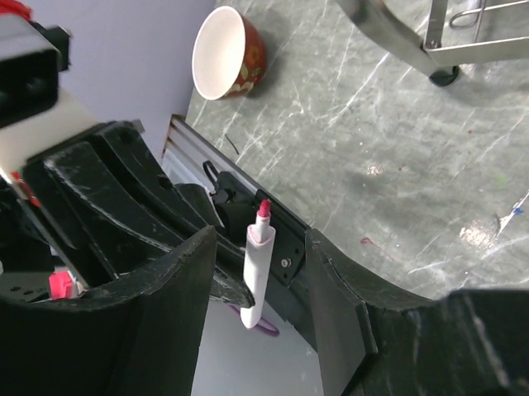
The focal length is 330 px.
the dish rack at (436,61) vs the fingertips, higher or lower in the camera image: Higher
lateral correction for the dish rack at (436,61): Right
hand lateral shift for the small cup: Left by 6 cm
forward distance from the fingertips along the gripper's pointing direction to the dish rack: 15 cm
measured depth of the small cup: 46 cm
